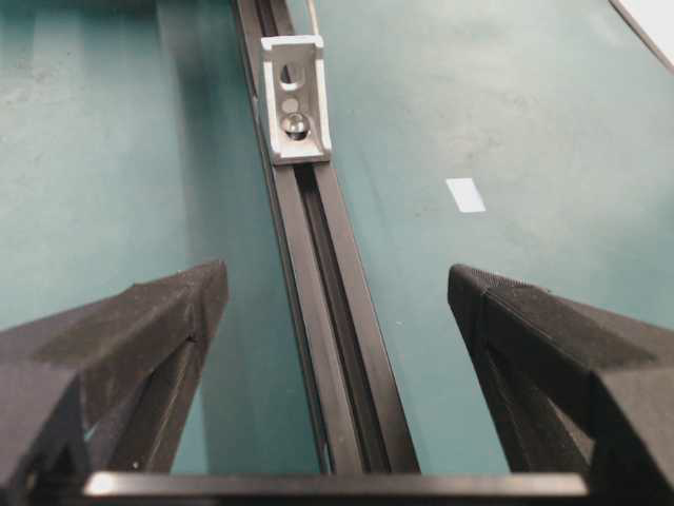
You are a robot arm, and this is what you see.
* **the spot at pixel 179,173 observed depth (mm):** 247
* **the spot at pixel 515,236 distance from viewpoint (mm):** 245
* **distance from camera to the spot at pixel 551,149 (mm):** 279
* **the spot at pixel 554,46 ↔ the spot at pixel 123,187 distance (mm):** 220
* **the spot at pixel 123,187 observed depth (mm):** 240
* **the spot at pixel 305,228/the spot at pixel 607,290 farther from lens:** spot at pixel 607,290
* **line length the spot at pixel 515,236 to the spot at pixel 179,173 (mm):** 126
